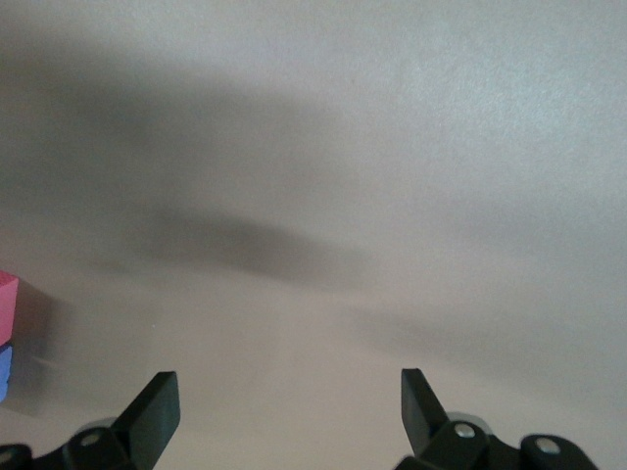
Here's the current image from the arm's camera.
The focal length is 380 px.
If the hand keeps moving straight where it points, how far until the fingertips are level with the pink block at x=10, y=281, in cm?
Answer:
Along where the gripper points, the separation between its tips and the pink block at x=10, y=281 is 11.6 cm.
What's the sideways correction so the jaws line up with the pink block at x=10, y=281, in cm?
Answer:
Measured sideways from the fingers, the position of the pink block at x=10, y=281 is 21.2 cm left.
